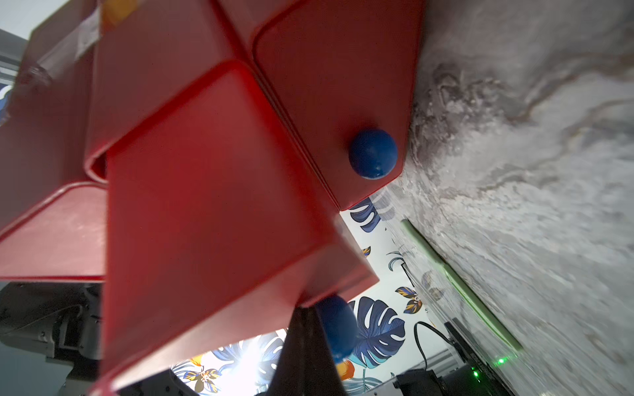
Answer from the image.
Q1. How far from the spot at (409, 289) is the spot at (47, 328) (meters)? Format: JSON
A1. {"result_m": 0.733}

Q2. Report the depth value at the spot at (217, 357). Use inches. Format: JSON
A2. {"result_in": 27.4}

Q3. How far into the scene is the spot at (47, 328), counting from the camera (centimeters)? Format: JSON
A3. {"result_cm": 26.5}

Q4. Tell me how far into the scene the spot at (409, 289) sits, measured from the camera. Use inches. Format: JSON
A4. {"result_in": 25.7}

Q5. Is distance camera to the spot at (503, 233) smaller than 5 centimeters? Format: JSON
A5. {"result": false}

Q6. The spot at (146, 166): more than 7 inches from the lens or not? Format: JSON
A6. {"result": false}

